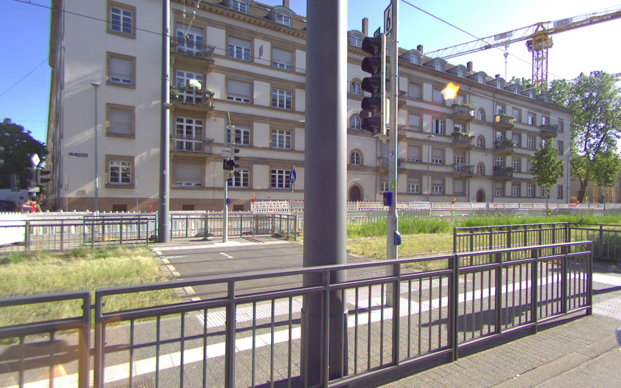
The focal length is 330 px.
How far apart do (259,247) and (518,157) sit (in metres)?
45.4

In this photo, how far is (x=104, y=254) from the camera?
28.5 ft

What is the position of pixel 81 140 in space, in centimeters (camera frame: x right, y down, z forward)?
(-1410, -313, 2044)

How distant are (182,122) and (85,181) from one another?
23.2 ft

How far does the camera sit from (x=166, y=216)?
14209 millimetres

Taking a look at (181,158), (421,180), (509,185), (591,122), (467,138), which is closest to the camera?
(181,158)

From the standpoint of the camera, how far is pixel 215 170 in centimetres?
2460

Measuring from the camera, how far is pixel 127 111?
21858mm

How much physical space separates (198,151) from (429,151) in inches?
955

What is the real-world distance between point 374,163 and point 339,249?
22.9 metres

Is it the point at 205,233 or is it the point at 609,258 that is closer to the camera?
the point at 609,258

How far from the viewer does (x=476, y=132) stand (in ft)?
131

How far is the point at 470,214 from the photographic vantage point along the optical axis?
1810 cm

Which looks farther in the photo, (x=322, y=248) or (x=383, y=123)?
(x=322, y=248)

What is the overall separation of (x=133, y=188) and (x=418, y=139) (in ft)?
88.6

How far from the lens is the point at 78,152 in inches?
801

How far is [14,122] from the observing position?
4562cm

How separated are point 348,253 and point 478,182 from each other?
36394 mm

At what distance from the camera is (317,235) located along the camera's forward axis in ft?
40.7

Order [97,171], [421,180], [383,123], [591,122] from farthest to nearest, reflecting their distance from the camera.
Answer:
[591,122] > [421,180] > [97,171] > [383,123]

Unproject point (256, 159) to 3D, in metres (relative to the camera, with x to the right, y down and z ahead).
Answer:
(-4.24, -2.56, 26.08)

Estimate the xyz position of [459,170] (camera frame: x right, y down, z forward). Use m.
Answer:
(16.55, -2.52, 37.00)

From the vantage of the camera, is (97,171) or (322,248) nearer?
(322,248)
